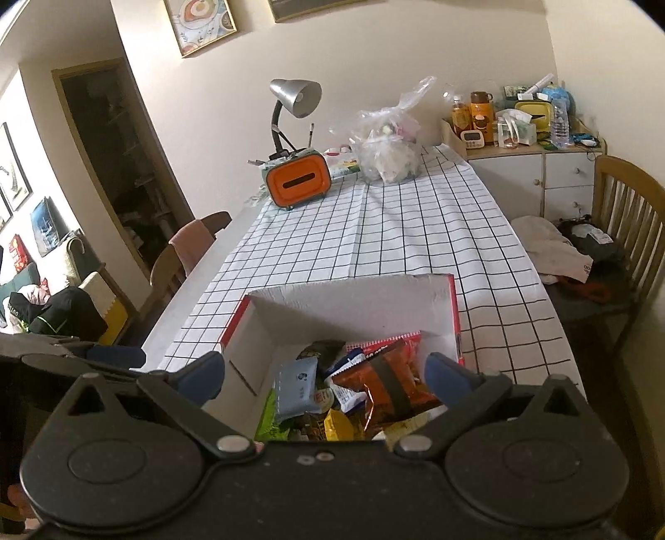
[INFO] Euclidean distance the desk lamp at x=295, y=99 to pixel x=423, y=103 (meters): 0.535
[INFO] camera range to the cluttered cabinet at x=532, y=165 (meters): 0.822
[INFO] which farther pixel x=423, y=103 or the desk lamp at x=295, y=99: pixel x=423, y=103
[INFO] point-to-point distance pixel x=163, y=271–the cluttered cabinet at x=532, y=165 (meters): 1.265
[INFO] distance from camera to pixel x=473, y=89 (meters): 0.963
